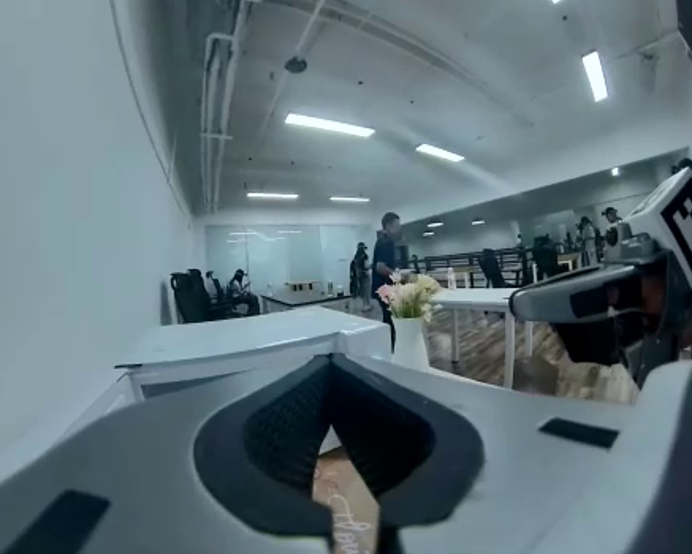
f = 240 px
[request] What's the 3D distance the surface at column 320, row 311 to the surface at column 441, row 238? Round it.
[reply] 16 ft
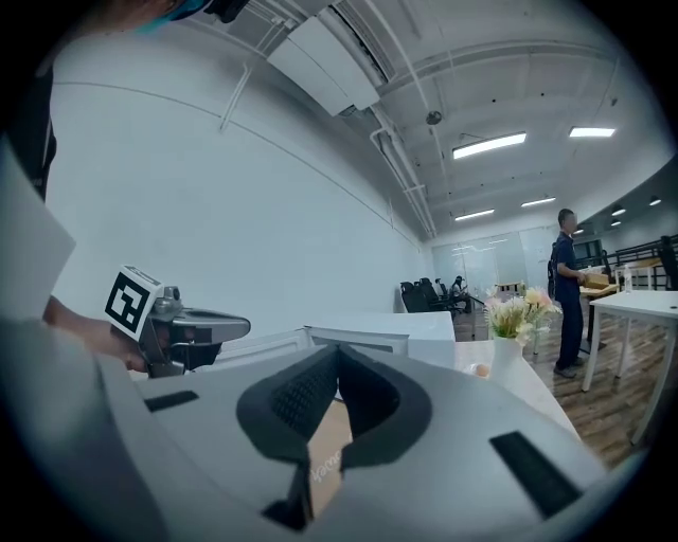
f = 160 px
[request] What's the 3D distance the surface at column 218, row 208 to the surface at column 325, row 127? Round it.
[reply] 5 ft
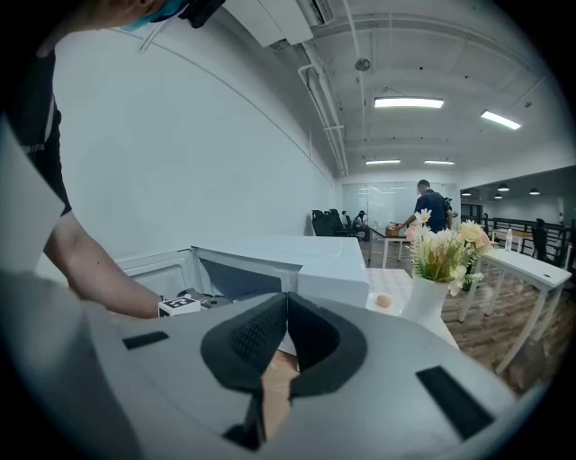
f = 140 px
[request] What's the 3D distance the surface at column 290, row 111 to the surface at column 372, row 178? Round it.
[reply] 13 ft
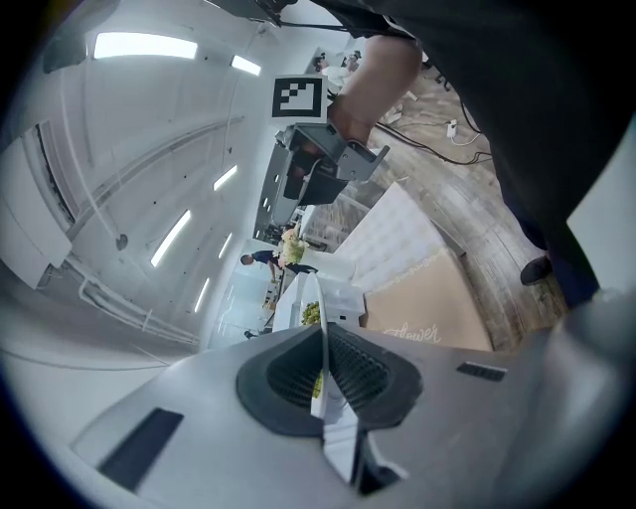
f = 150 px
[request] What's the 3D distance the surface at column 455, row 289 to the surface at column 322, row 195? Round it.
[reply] 1 ft
